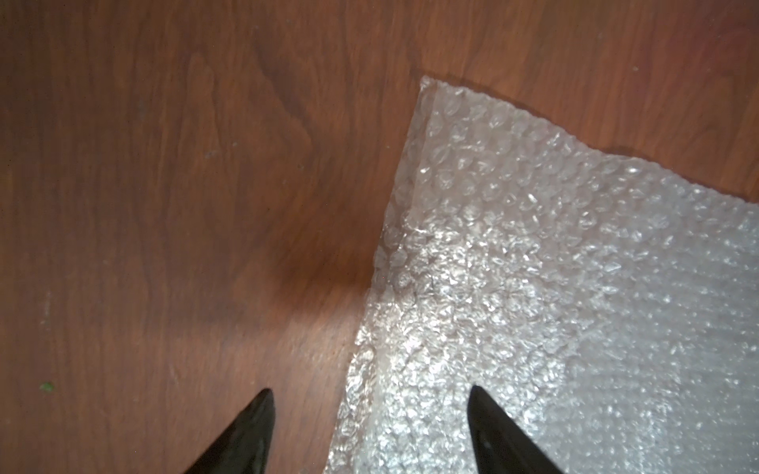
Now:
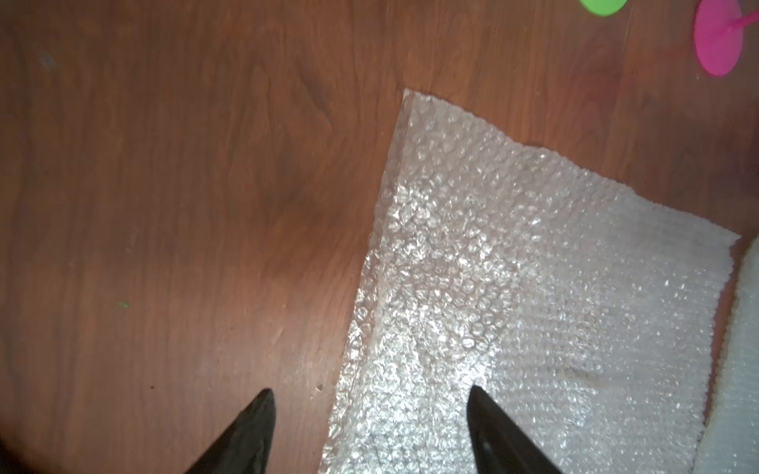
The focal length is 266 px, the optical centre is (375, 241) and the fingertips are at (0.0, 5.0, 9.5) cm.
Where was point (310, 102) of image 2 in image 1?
[277, 105]
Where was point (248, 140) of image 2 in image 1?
[190, 167]
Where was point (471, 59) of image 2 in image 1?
[532, 19]
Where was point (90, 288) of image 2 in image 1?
[2, 370]
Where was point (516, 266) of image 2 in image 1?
[576, 328]
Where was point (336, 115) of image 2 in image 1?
[317, 122]
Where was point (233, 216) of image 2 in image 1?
[178, 273]
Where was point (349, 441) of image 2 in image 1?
out of view
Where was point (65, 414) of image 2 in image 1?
out of view
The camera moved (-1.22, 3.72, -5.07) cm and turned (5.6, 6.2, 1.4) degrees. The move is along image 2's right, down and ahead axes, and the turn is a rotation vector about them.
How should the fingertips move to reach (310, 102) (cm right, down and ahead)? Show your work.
Match in image 1: (277, 105)
Lens distortion: small
With the camera's turn undone = (277, 105) rotated by (-5.6, -6.2, -1.4) degrees = (245, 134)
Shift in x = 245 - 310 = -65 px
Pixels from centre = 245 - 375 = -130 px
Depth = (focal length · move right - pixels from centre · move ahead) / shift = (266 · (-1.22) - (-130) · (-5.07)) / (-65) = (-324.52 - 659.1) / (-65) = -983.62 / (-65) = 15.1 cm
Right of the camera ≈ -3.7 cm
Down from the camera ≈ -7.4 cm
Offset = (right, down, depth) - fingertips = (-3.7, -7.4, 15.1) - (0.0, 5.0, 9.5) = (-3.7, -12.4, 5.6) cm
If I closed now, would that point be between the fingertips? no
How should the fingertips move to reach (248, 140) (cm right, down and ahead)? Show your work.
Match in image 1: (190, 167)
Lens distortion: small
With the camera's turn undone = (190, 167) rotated by (-5.6, -6.2, -1.4) degrees = (147, 194)
Shift in x = 147 - 248 = -101 px
Pixels from centre = 147 - 375 = -228 px
Depth = (focal length · move right - pixels from centre · move ahead) / shift = (266 · (-1.22) - (-228) · (-5.07)) / (-101) = (-324.52 - 1155.96) / (-101) = -1480.48 / (-101) = 14.7 cm
Right of the camera ≈ -7.0 cm
Down from the camera ≈ -5.2 cm
Offset = (right, down, depth) - fingertips = (-7.0, -5.2, 14.7) - (0.0, 5.0, 9.5) = (-7.0, -10.2, 5.2) cm
If I closed now, would that point be between the fingertips? no
